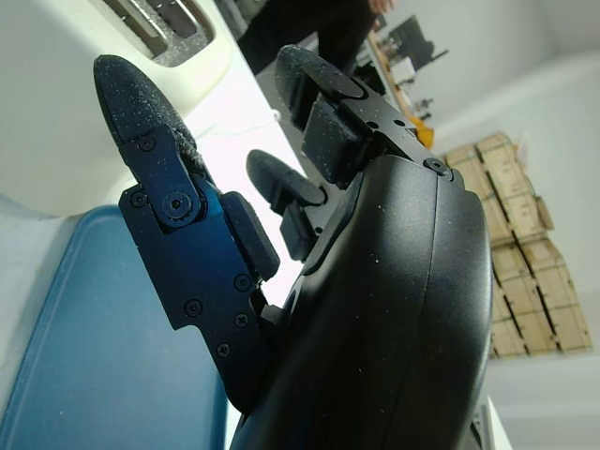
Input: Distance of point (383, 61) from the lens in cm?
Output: 281 cm
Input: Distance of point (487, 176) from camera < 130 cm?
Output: No
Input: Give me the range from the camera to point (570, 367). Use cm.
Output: 287 cm
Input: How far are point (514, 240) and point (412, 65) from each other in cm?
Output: 221 cm
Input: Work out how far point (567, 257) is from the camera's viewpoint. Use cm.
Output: 289 cm
